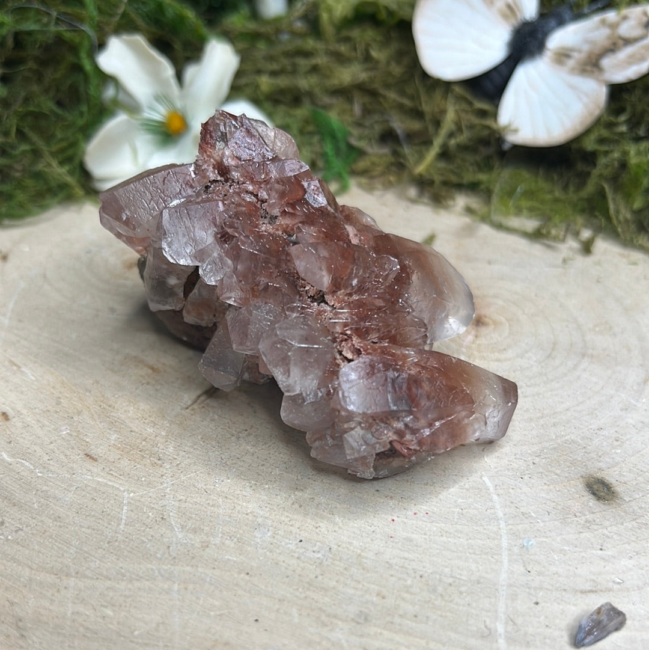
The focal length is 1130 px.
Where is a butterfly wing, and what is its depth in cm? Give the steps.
Pixel: (548, 104)
Opposite edges: (497, 113), (606, 94)
Size in pixels = √((606 - 497)² + (113 - 94)²) = 111 px
Physical size ≈ 2.6 cm
Depth = focal length × physical size / size in pixels = 1130 × 2.6 / 111 = 26.5 cm
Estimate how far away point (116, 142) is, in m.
0.273
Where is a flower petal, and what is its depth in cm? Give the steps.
Pixel: (139, 69)
Opposite edges: (106, 43), (178, 100)
Size in pixels = √((178 - 106)² + (100 - 43)²) = 92 px
Physical size ≈ 2.2 cm
Depth = focal length × physical size / size in pixels = 1130 × 2.2 / 92 = 27.0 cm
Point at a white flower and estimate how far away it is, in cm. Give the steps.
Pixel: (158, 107)
Opposite edges: (86, 167), (231, 46)
Size in pixels = √((231 - 86)² + (167 - 46)²) = 189 px
Physical size ≈ 4.6 cm
Depth = focal length × physical size / size in pixels = 1130 × 4.6 / 189 = 27.5 cm
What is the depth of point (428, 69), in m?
0.273
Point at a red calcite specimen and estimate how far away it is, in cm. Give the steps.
Pixel: (307, 299)
Opposite edges: (145, 173), (493, 439)
Size in pixels = √((493 - 145)² + (439 - 173)²) = 438 px
Physical size ≈ 8.2 cm
Depth = focal length × physical size / size in pixels = 1130 × 8.2 / 438 = 21.2 cm
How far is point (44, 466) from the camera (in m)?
0.212
